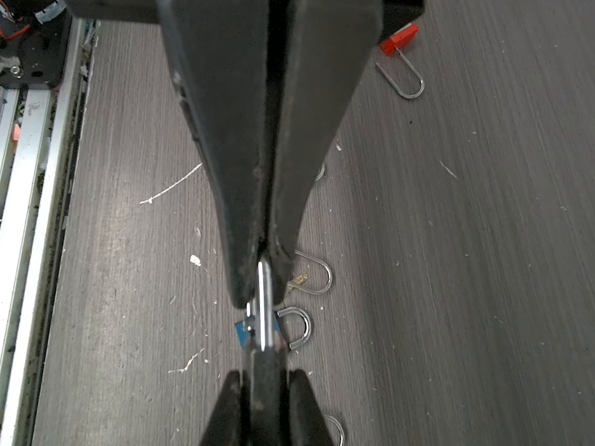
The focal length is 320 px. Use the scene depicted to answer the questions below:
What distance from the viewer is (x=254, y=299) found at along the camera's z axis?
0.303 feet

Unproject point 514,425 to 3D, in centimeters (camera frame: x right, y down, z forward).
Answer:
(18.1, 15.9, 29.9)

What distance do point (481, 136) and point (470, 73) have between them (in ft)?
0.259

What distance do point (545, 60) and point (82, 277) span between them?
561 millimetres

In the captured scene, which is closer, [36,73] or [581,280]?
[36,73]

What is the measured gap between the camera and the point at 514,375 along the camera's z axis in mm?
310

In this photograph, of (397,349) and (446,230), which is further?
(446,230)

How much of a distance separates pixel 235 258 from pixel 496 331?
0.315m

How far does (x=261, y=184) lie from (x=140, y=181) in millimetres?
257

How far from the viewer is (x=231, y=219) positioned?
79 millimetres

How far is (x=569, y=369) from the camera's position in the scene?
1.052ft

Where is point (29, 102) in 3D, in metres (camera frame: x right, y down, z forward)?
(-0.268, -0.113, 0.286)

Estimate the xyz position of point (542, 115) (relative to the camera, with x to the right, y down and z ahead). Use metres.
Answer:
(0.278, -0.118, 0.391)

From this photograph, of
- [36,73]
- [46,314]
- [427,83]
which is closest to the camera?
[46,314]

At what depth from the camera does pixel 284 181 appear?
8.0cm

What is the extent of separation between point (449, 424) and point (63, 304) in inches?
13.26

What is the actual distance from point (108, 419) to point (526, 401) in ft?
1.144

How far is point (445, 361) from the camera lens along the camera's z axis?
0.302m

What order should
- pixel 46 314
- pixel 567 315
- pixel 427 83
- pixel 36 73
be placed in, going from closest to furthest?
pixel 46 314 → pixel 36 73 → pixel 567 315 → pixel 427 83

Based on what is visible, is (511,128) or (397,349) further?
(511,128)

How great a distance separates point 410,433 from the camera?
0.923 feet

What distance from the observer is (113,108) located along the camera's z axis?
0.302 metres

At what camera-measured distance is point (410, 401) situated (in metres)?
0.288
